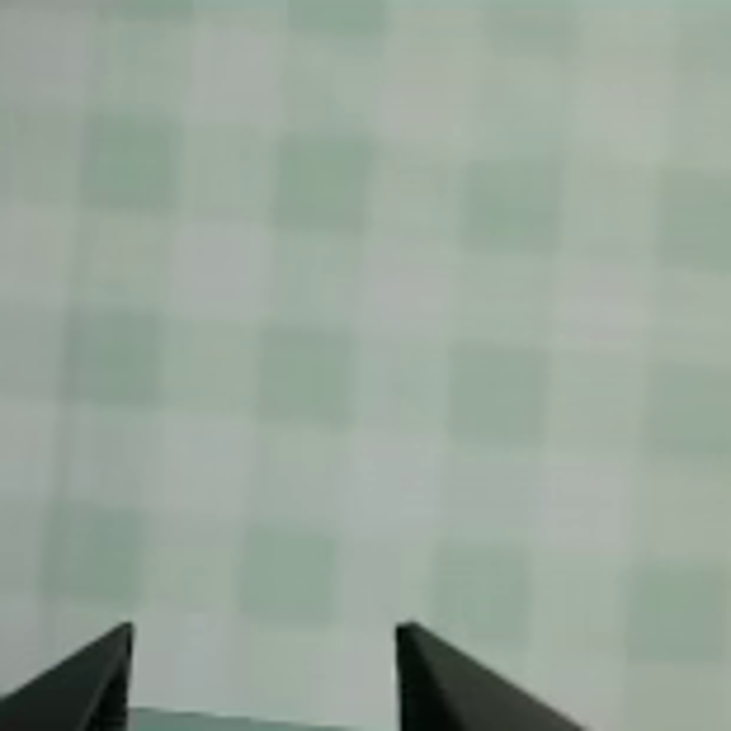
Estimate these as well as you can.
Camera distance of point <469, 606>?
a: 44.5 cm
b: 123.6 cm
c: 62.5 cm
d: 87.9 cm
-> a
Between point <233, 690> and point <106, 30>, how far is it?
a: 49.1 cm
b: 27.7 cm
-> b
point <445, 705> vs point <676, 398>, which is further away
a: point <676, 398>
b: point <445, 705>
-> a
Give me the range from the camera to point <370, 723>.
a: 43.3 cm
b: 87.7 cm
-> a
